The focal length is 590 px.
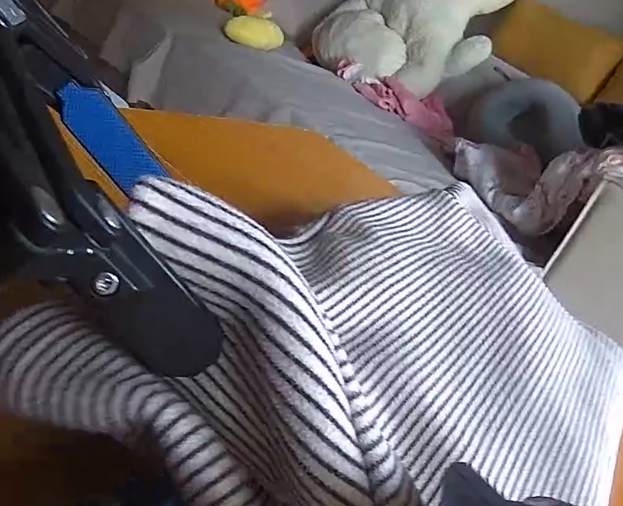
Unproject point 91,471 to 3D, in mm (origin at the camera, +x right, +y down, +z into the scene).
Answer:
(-66, 63, 157)

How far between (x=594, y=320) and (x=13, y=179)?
34.35 inches

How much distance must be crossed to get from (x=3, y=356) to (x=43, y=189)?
2.70 inches

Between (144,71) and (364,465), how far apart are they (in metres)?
1.507

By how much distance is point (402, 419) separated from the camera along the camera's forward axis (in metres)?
0.199

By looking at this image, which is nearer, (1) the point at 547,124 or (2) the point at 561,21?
(1) the point at 547,124

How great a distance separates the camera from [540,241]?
951 mm

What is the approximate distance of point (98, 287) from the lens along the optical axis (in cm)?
11.3

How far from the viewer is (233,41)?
153.5 cm

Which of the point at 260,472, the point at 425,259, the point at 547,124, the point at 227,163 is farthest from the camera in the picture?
the point at 547,124

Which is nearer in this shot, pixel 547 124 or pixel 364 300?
pixel 364 300

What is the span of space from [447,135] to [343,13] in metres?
0.590

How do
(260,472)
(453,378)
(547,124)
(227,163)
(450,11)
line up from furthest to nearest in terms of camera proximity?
(450,11) > (547,124) > (227,163) > (453,378) > (260,472)

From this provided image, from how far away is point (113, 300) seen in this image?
119 millimetres

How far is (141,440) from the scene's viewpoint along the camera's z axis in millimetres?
141

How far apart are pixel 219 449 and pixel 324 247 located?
146mm

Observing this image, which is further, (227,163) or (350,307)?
(227,163)

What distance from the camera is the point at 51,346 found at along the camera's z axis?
141 mm

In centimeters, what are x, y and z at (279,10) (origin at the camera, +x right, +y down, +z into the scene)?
(-11.8, -88.5, 201.3)

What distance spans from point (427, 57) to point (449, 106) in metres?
0.151

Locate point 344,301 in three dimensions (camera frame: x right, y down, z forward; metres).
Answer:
(0.014, 0.020, 0.243)

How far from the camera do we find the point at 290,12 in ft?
6.534

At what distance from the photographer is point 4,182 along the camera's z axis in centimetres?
8.5
